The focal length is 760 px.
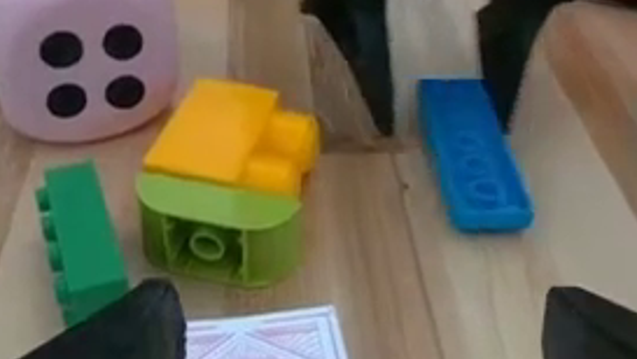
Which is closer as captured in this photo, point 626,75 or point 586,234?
point 586,234

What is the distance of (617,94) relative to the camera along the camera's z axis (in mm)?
399

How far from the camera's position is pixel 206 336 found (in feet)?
0.805

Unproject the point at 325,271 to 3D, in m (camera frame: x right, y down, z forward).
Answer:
(0.002, 0.036, 0.296)

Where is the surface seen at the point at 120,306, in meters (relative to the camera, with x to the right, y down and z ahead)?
(-0.025, 0.016, 0.096)

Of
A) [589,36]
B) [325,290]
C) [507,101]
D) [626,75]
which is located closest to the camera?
[325,290]

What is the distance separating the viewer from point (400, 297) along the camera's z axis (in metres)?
0.288

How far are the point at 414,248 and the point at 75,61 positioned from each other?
0.160 m

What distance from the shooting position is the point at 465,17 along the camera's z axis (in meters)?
0.453

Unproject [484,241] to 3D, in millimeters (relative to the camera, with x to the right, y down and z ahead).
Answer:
(67, 25, 313)

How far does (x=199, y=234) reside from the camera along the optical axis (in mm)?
275

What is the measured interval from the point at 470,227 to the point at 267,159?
87mm

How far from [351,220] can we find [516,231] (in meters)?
0.069

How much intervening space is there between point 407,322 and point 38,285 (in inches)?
5.43

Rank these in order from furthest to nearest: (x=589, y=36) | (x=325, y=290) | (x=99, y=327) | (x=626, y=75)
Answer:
(x=589, y=36), (x=626, y=75), (x=325, y=290), (x=99, y=327)

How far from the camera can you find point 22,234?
11.85 inches

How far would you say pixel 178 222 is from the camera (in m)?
0.277

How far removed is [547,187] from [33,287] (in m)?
0.219

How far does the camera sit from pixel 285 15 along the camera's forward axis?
0.446 meters

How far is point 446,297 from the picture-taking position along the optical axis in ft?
0.947

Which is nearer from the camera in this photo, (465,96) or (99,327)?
(99,327)

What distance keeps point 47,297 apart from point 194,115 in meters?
0.092

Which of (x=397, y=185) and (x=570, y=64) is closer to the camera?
(x=397, y=185)
